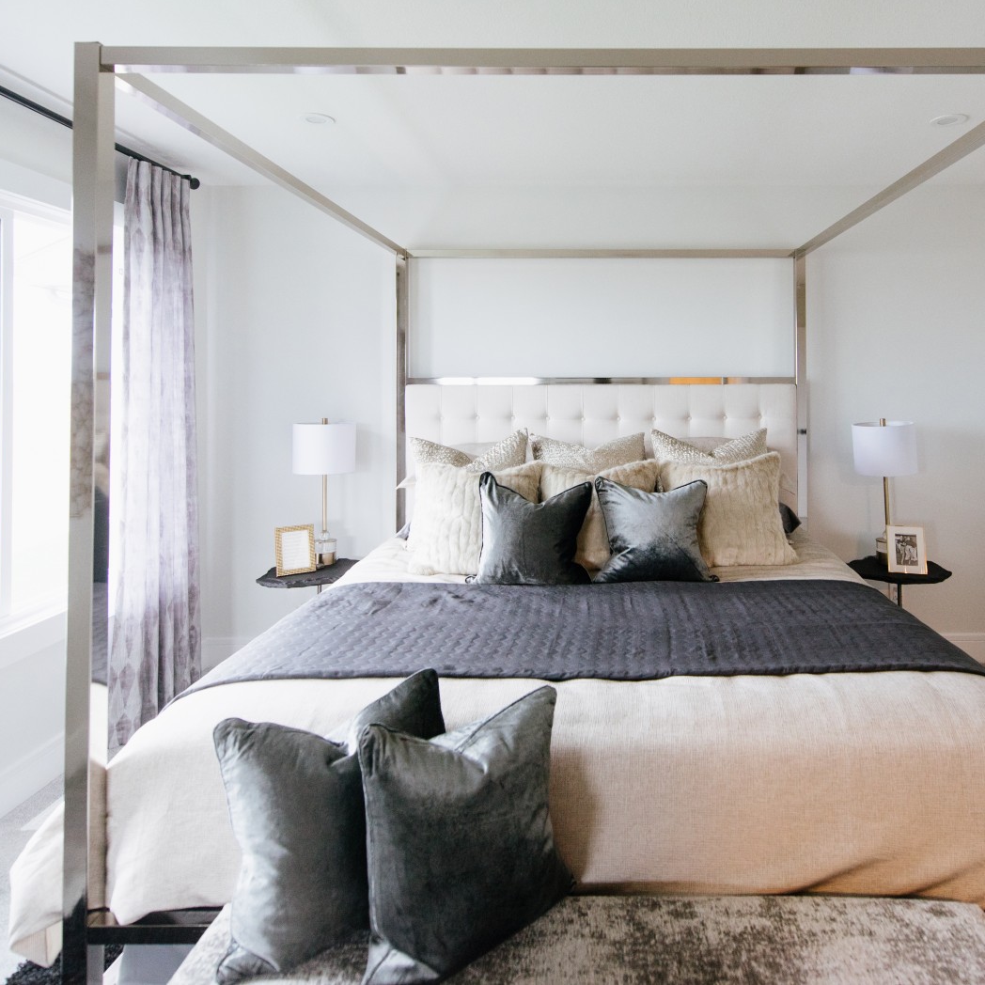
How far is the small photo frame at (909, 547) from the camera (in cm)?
331.8
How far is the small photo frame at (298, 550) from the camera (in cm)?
335.7
